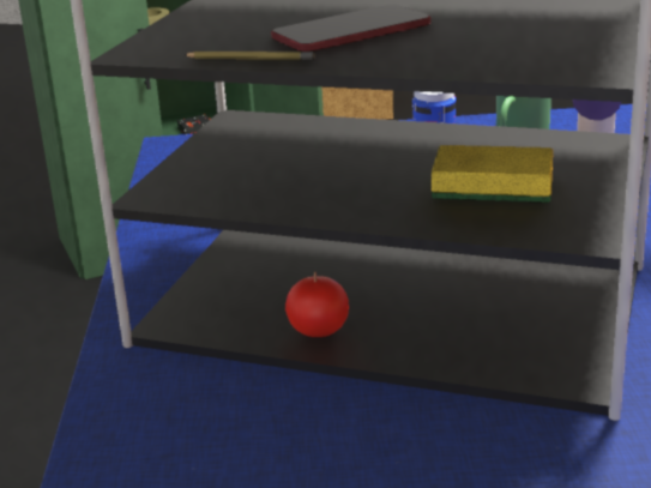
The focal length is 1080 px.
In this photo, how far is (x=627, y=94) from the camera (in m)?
0.88

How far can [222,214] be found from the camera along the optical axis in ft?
3.52

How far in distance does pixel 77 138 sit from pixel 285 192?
172.7cm

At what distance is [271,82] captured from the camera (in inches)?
38.44

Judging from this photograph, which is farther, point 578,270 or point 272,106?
point 272,106

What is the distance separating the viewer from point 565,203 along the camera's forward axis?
105.4 centimetres

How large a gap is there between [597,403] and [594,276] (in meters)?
0.25

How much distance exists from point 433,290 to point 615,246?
293 mm

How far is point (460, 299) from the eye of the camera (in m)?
1.21

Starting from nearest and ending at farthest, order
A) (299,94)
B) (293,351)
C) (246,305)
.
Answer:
1. (293,351)
2. (246,305)
3. (299,94)

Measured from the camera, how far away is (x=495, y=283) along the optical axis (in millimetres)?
1233

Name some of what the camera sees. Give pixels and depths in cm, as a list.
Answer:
- phone (349,28): 105.9 cm
- sponge (493,173): 105.6 cm
- pencil (254,55): 100.8 cm

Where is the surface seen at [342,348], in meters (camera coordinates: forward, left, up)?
(1.125, -0.017, -0.108)

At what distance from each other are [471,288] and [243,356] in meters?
0.28

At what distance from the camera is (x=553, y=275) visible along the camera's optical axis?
1244 mm

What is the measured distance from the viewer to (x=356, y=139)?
123.4 cm

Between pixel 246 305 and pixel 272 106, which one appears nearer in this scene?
pixel 246 305

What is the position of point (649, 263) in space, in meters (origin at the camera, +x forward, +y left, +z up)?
(1.282, -0.376, -0.022)
